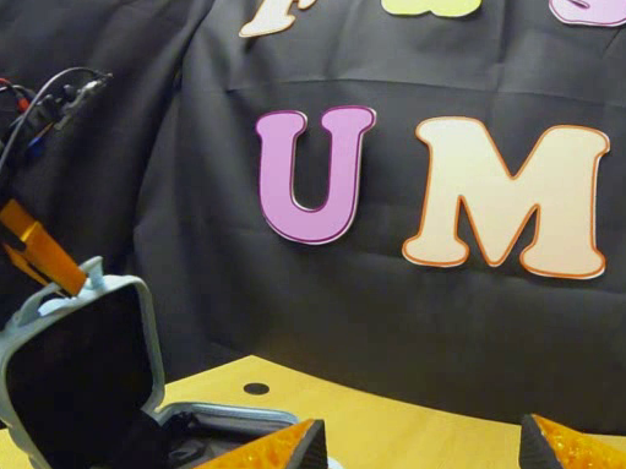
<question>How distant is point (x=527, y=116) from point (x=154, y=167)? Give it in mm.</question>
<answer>994</answer>
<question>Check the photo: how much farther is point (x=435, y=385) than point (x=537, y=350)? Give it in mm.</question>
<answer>111</answer>
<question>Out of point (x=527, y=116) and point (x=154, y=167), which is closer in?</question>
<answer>point (x=527, y=116)</answer>
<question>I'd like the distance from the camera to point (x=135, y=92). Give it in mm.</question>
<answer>1003</answer>
